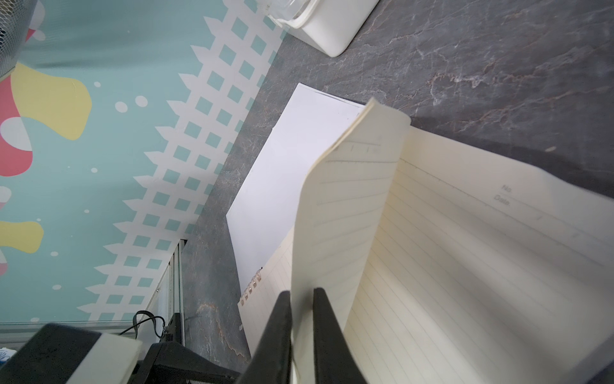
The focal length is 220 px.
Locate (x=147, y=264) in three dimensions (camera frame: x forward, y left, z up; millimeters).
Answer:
(578, 414, -198)

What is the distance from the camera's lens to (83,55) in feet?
1.265

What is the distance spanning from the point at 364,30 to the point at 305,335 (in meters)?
0.313

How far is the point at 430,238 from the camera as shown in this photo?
0.470 ft

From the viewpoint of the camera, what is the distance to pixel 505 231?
11.8cm

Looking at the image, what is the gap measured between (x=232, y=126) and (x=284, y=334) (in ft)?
1.782

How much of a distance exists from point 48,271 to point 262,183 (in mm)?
549

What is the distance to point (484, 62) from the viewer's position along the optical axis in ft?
0.506

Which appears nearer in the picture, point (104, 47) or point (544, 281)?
point (544, 281)

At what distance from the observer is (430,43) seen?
0.633ft

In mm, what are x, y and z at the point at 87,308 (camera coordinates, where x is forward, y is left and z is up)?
(543, 543, -290)

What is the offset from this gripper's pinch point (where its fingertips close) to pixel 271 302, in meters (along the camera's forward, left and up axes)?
(0.144, 0.034, -0.070)

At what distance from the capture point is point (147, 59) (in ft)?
1.401

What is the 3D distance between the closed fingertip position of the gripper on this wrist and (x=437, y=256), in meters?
0.097

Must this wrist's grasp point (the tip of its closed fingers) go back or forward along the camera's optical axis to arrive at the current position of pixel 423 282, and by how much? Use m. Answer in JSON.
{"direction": "forward", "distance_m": 0.043}

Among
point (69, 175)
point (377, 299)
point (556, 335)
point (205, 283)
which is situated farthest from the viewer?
point (69, 175)

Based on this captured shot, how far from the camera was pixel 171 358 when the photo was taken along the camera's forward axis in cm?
17.7

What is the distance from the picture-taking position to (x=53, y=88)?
0.382 meters

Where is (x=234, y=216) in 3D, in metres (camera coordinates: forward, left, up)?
(0.385, 0.120, -0.050)

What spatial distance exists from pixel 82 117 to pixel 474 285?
24.49 inches

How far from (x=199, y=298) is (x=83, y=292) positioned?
379 millimetres

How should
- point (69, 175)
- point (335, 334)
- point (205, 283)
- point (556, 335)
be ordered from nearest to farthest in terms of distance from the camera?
point (335, 334)
point (556, 335)
point (205, 283)
point (69, 175)

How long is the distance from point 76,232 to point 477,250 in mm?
699

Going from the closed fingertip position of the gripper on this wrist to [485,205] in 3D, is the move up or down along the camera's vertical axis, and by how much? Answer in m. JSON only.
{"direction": "up", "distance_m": 0.040}

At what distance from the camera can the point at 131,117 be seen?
0.449 meters

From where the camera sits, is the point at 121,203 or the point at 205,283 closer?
the point at 205,283

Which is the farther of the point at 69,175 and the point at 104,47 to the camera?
the point at 69,175
